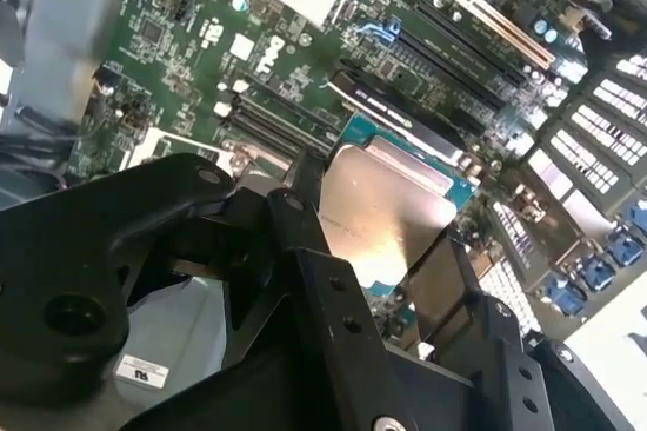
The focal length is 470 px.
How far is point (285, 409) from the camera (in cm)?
6.9
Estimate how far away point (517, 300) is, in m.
0.310
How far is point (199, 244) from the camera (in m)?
0.101
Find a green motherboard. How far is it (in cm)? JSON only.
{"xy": [195, 53], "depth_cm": 30.7}
